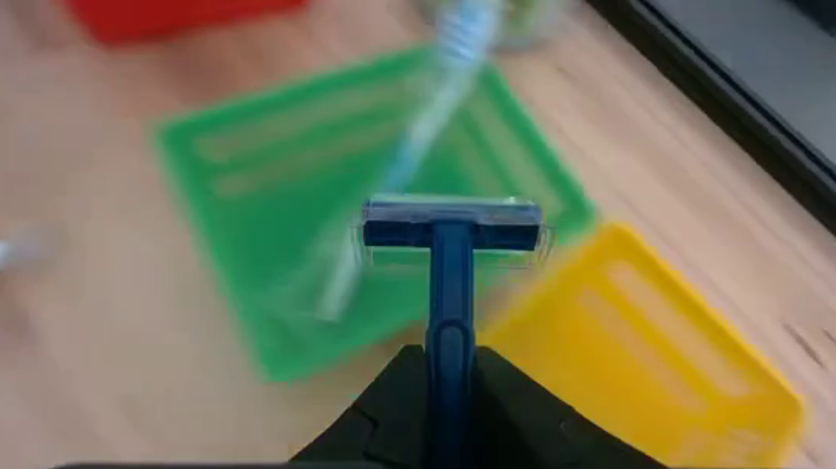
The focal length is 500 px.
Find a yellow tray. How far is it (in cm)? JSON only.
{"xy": [667, 357], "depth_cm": 23.3}
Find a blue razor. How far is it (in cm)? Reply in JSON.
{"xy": [451, 265], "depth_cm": 10.3}
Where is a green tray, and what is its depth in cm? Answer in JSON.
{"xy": [331, 216], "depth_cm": 25.0}
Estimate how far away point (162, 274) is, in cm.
22.8
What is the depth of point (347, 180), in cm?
25.8
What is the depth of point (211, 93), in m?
0.268
